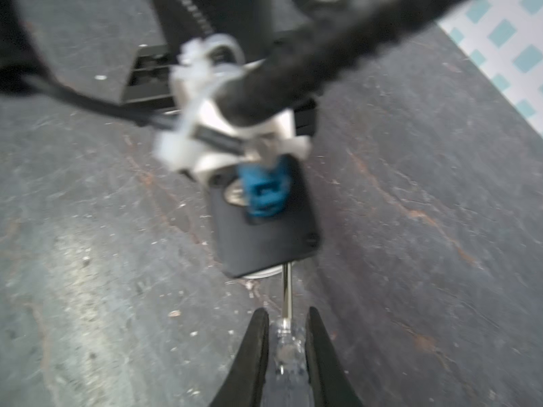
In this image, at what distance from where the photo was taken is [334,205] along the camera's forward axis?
223 millimetres

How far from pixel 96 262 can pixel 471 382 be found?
30.7 centimetres

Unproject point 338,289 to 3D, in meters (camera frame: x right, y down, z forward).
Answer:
(0.058, 0.068, 0.194)

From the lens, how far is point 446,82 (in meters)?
0.334

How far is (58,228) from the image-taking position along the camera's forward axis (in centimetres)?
18.0

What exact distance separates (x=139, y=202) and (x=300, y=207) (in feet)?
0.564

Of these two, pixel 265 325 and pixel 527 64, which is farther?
pixel 527 64

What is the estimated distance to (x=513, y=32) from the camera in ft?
1.119

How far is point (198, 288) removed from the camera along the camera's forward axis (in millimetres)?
179

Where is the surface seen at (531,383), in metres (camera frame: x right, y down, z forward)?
(0.228, 0.147, 0.189)

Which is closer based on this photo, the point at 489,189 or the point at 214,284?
the point at 214,284

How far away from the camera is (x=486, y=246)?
0.766 feet

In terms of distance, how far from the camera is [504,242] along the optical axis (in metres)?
0.239

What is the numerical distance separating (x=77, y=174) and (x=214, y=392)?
0.187 m

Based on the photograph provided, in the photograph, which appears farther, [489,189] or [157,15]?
[489,189]

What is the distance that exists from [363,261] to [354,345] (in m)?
0.064

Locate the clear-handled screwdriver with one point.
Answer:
(288, 338)

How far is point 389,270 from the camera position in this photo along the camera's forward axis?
0.678 feet
